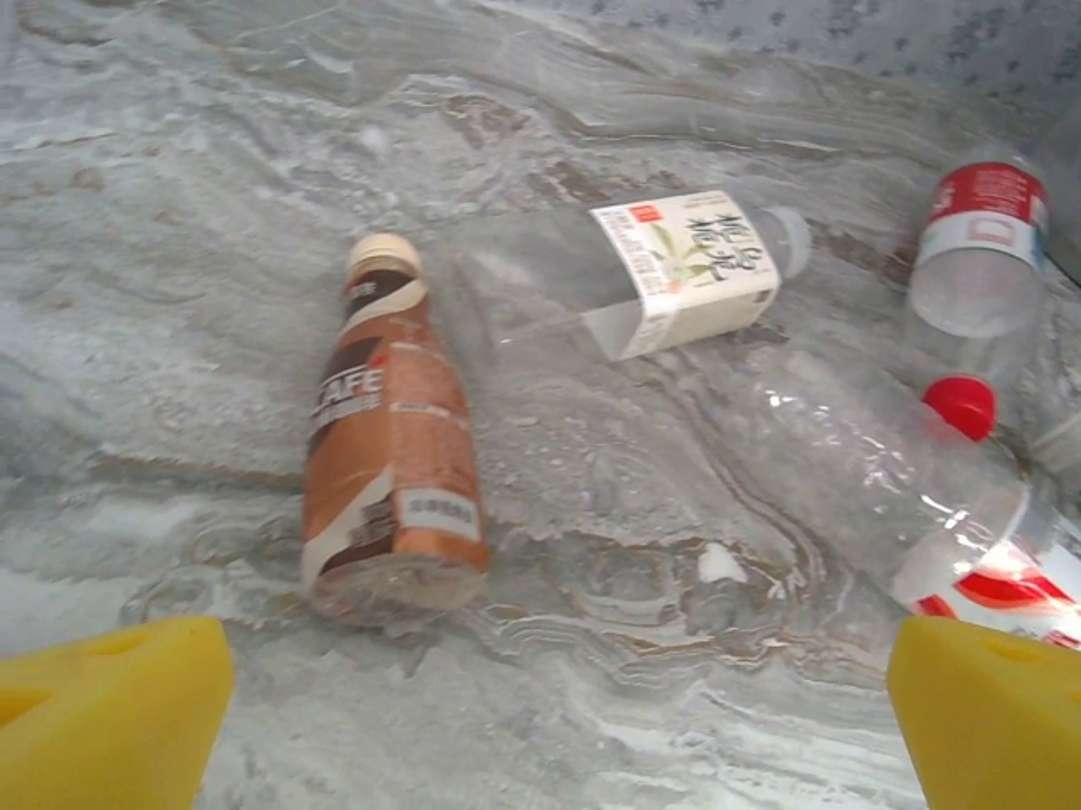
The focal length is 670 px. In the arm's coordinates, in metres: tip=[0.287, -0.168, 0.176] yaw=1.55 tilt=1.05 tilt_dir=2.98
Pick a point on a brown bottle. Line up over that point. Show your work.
Brown bottle: at (396, 552)
Spot straight below the gripper: (443, 762)
Error right in the image ≈ -0.024 m
Error up in the image ≈ 0.049 m
Image right, in the arm's axes = (cos(yaw), sin(yaw)) = (cos(1.55), sin(1.55)) = (0.021, 1.000)
Image up, in the arm's axes = (-sin(yaw), cos(yaw)) = (-1.000, 0.021)
Move = error right × image right + error up × image up = -0.024 × (0.021, 1.000) + 0.049 × (-1.000, 0.021) = (-0.050, -0.023) m
New position = tip + move = (0.287, -0.168) + (-0.050, -0.023) = (0.237, -0.191) m
Length of the move = √((-0.050)² + (-0.023)²) = 0.055 m
Lined up to begin with (within 0.02 m)? 0.055 ≥ 0.02, so no
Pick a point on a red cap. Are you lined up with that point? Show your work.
Red cap: at (963, 400)
Spot straight below the gripper: (443, 762)
Error right in the image ≈ 0.223 m
Error up in the image ≈ 0.152 m
Image right, in the arm's axes = (cos(yaw), sin(yaw)) = (cos(1.55), sin(1.55)) = (0.021, 1.000)
Image up, in the arm's axes = (-sin(yaw), cos(yaw)) = (-1.000, 0.021)
Move = error right × image right + error up × image up = 0.223 × (0.021, 1.000) + 0.152 × (-1.000, 0.021) = (-0.147, 0.226) m
New position = tip + move = (0.287, -0.168) + (-0.147, 0.226) = (0.140, 0.058) m
Length of the move = √((-0.147)² + 0.226²) = 0.270 m
Lined up (within 0.02 m)? 0.270 ≥ 0.02, so no
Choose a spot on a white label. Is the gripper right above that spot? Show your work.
White label: at (700, 265)
Spot straight below the gripper: (443, 762)
Error right in the image ≈ 0.092 m
Error up in the image ≈ 0.199 m
Image right, in the arm's axes = (cos(yaw), sin(yaw)) = (cos(1.55), sin(1.55)) = (0.021, 1.000)
Image up, in the arm's axes = (-sin(yaw), cos(yaw)) = (-1.000, 0.021)
Move = error right × image right + error up × image up = 0.092 × (0.021, 1.000) + 0.199 × (-1.000, 0.021) = (-0.197, 0.096) m
New position = tip + move = (0.287, -0.168) + (-0.197, 0.096) = (0.090, -0.072) m
Length of the move = √((-0.197)² + 0.096²) = 0.219 m
Lined up (within 0.02 m)? 0.219 ≥ 0.02, so no
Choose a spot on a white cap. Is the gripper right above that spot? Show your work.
White cap: at (798, 235)
Spot straight below the gripper: (443, 762)
Error right in the image ≈ 0.154 m
Error up in the image ≈ 0.241 m
Image right, in the arm's axes = (cos(yaw), sin(yaw)) = (cos(1.55), sin(1.55)) = (0.021, 1.000)
Image up, in the arm's axes = (-sin(yaw), cos(yaw)) = (-1.000, 0.021)
Move = error right × image right + error up × image up = 0.154 × (0.021, 1.000) + 0.241 × (-1.000, 0.021) = (-0.238, 0.159) m
New position = tip + move = (0.287, -0.168) + (-0.238, 0.159) = (0.049, -0.009) m
Length of the move = √((-0.238)² + 0.159²) = 0.286 m
Lined up (within 0.02 m)? 0.286 ≥ 0.02, so no
